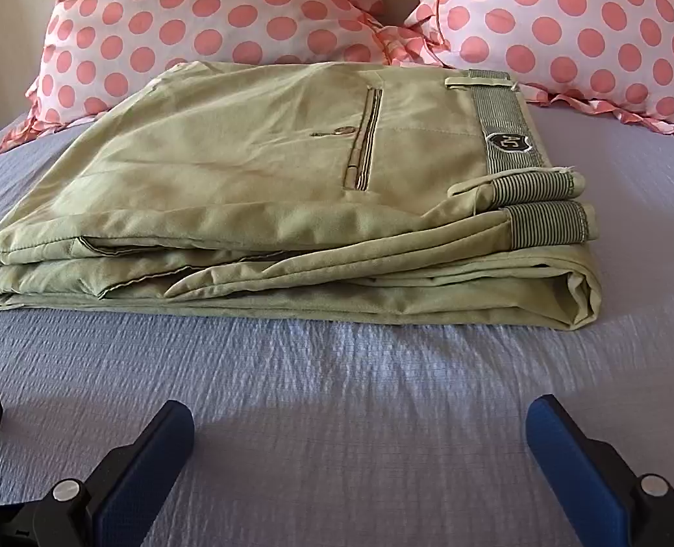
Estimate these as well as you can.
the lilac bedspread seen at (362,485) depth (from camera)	10 centimetres
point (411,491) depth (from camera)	10 centimetres
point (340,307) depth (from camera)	14 centimetres
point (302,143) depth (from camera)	21 centimetres
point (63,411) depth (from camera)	12 centimetres
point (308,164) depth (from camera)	19 centimetres
